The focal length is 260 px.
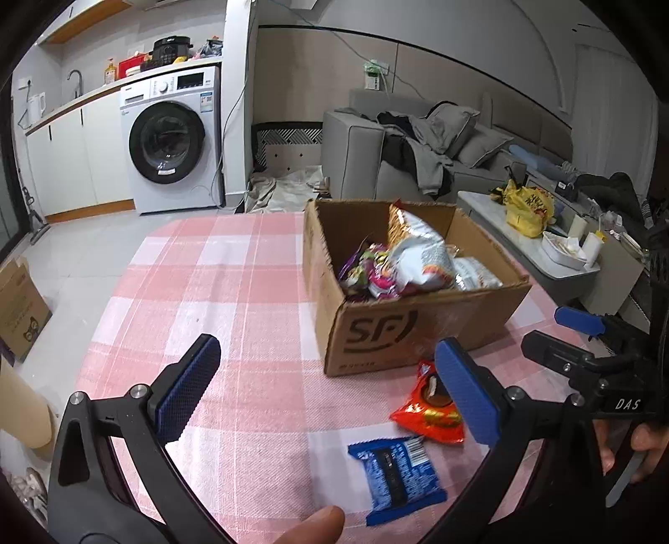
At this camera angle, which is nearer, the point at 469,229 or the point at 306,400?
the point at 306,400

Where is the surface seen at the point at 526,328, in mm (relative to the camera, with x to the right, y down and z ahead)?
(318, 101, 318)

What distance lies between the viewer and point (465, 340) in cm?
26.6

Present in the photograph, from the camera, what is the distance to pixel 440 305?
21.1cm

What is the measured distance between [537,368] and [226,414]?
1.318ft

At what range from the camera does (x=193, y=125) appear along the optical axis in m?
1.221

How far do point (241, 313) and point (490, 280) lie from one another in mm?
309

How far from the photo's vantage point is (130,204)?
1.547 meters

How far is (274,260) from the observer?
0.411 metres

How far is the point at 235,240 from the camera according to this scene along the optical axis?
0.453m

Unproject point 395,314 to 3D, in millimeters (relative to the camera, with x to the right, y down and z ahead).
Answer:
(54, 39, 204)

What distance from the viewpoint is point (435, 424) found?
0.189 metres

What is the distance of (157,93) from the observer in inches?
40.75

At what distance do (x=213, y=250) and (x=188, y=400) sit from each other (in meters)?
0.388

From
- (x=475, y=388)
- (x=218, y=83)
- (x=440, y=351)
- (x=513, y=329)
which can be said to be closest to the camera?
(x=475, y=388)

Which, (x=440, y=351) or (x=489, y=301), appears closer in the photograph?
(x=440, y=351)

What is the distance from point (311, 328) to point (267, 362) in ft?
0.227

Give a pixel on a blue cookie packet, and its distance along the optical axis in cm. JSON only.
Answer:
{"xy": [395, 469], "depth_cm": 16.0}
